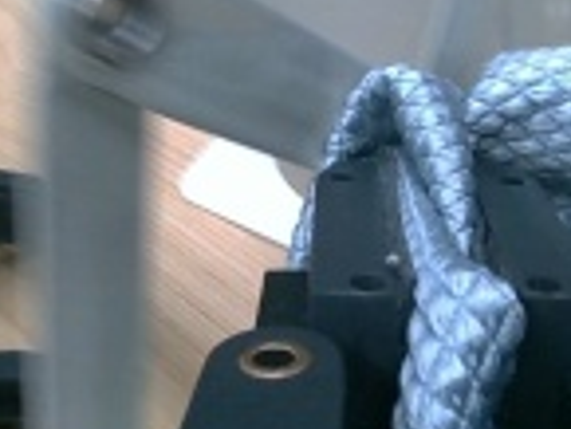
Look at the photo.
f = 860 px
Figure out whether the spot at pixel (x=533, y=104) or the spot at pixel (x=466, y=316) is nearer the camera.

spot at pixel (x=466, y=316)

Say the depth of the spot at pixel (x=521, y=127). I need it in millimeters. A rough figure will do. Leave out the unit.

109

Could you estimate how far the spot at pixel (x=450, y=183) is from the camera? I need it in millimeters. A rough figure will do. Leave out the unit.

97

